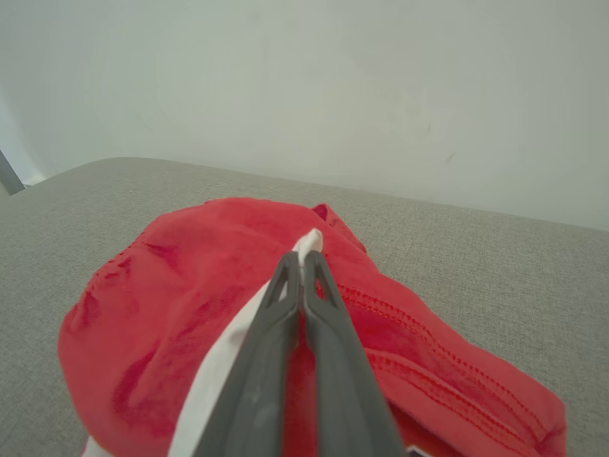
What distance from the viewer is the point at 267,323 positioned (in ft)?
0.250

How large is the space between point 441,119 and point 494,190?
0.119 metres

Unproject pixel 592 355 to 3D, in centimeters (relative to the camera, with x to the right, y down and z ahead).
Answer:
(14.4, 6.3, 14.2)

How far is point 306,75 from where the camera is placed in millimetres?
456

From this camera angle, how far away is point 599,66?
310 millimetres

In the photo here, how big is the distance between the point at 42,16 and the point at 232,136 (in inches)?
18.60

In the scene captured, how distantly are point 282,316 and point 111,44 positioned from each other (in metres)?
0.708

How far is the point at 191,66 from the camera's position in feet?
1.757

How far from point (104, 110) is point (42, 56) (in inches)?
7.24

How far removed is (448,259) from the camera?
0.219 metres

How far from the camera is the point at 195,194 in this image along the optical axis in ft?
1.169

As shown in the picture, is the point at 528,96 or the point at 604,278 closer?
the point at 604,278

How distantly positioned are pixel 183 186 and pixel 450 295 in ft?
1.049

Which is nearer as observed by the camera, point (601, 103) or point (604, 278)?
point (604, 278)

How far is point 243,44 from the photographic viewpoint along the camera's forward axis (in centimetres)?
47.7

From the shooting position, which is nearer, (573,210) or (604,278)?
(604,278)

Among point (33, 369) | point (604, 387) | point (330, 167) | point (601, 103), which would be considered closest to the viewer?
point (604, 387)

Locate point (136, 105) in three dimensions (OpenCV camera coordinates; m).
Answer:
(-0.329, -0.242, 0.632)

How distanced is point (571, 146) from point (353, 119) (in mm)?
269

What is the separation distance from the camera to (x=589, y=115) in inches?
13.03

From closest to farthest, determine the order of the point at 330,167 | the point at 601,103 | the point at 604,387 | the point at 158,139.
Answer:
the point at 604,387 → the point at 601,103 → the point at 330,167 → the point at 158,139

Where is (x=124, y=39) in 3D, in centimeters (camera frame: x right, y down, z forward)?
(-31.5, -33.2, 56.7)

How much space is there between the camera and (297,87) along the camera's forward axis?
0.470m
